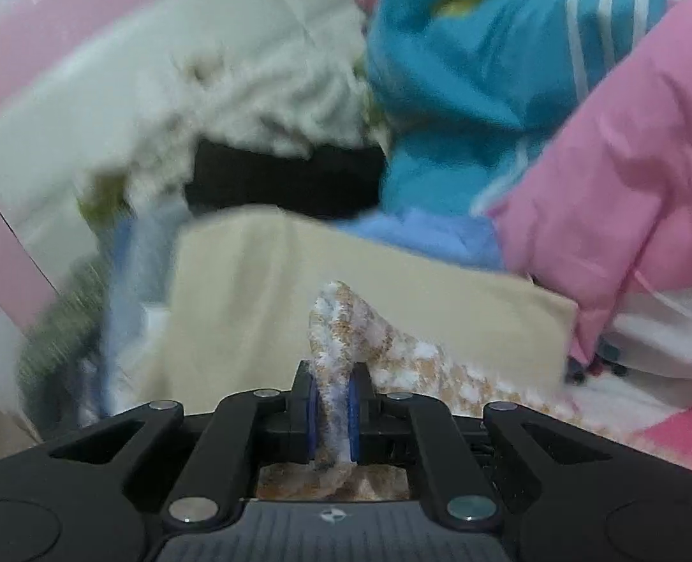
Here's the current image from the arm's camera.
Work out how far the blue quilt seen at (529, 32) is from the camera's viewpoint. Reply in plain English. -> Around 29.4 cm.
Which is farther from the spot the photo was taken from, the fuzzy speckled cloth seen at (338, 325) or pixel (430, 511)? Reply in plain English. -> The fuzzy speckled cloth seen at (338, 325), it's more distant.
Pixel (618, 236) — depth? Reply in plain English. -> About 22.0 cm from the camera.
